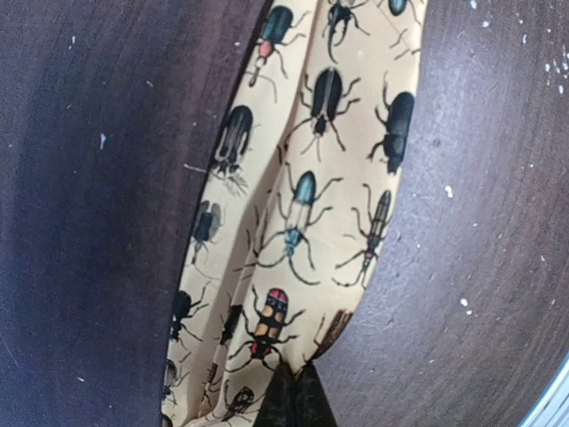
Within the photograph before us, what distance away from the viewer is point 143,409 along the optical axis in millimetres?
120

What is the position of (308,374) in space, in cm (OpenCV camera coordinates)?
(0.5, 4.6, 8.3)

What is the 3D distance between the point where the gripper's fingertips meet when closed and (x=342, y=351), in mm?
30

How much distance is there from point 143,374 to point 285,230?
10.1 centimetres

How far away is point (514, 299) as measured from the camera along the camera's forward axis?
0.382 ft

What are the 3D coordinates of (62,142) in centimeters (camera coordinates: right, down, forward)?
(-9.1, -3.2, 9.2)

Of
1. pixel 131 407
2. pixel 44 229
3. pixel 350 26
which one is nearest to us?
pixel 350 26

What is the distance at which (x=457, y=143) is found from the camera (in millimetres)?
100

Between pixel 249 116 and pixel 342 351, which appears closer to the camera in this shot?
pixel 249 116

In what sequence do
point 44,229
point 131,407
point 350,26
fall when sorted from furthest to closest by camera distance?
1. point 131,407
2. point 44,229
3. point 350,26

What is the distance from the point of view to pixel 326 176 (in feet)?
0.268

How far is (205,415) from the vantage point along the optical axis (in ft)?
0.369

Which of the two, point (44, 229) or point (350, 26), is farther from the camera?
point (44, 229)

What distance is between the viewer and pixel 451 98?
0.315ft

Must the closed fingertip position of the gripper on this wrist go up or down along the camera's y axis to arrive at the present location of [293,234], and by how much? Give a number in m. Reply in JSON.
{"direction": "up", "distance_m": 0.050}

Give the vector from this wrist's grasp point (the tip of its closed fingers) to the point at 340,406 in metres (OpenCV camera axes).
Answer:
(0.022, 0.035, 0.030)

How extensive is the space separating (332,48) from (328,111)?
0.021m

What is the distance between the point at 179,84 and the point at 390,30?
72 millimetres

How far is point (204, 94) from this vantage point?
92mm

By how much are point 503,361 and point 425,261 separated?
91mm

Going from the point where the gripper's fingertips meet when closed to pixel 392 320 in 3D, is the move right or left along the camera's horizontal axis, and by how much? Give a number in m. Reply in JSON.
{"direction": "right", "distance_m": 0.040}

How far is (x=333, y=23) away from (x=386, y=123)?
1.45 inches

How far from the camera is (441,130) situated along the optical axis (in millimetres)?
99

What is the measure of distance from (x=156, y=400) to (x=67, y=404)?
0.230ft

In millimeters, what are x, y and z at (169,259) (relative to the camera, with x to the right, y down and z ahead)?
(-45, 14, 104)

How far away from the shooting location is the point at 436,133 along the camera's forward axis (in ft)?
0.324
